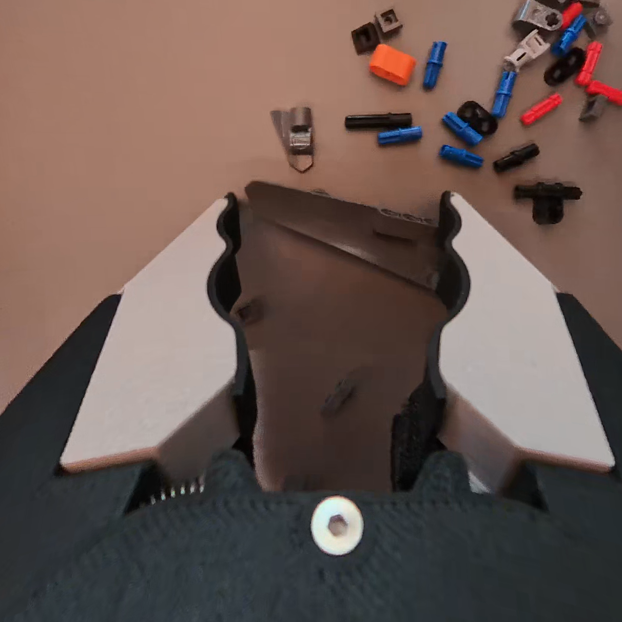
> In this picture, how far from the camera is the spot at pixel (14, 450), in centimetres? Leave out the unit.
6.9
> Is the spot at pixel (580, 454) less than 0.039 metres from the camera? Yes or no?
no
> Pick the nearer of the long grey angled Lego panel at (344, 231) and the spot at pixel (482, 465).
spot at pixel (482, 465)
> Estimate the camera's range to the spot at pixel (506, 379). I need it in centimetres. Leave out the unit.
7.2
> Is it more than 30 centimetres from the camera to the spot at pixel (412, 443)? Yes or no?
no
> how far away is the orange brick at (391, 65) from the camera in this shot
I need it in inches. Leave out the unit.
5.1
